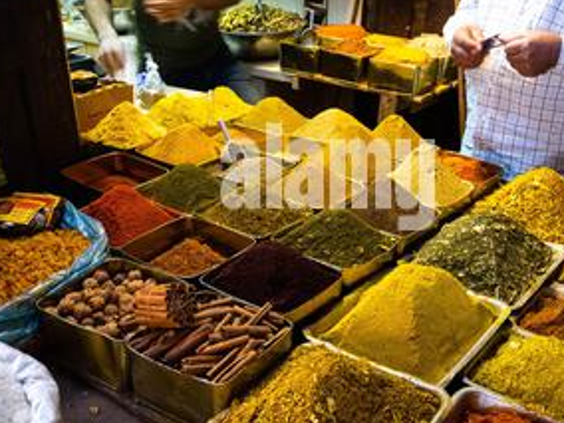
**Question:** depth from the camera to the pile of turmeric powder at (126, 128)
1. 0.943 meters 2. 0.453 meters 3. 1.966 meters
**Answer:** 3

